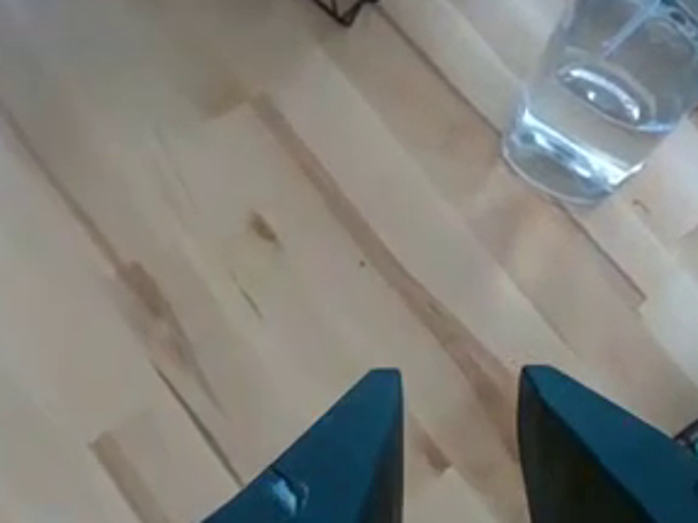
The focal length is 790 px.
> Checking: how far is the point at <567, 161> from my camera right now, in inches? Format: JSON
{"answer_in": 16.4}
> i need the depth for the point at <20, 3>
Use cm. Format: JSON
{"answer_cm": 45.9}
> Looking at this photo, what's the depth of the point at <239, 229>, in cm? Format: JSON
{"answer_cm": 42.0}
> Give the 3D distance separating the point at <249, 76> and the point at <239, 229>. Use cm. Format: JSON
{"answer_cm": 9.5}
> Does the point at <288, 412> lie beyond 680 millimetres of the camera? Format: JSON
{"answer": false}
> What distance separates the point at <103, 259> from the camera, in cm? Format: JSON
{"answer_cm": 40.8}
